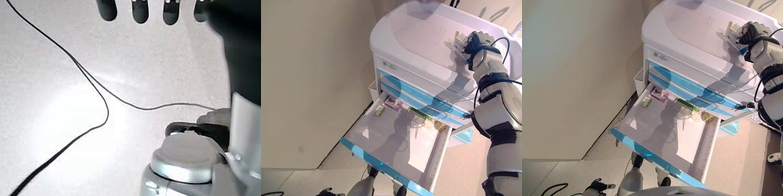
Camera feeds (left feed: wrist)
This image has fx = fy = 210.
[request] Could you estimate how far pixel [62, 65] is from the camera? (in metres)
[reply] 0.677 metres or so.
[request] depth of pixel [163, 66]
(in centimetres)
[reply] Estimated at 60.0 centimetres.
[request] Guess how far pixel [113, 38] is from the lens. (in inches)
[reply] It's roughly 25.7 inches from the lens.
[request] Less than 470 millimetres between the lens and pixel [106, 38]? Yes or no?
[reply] No.
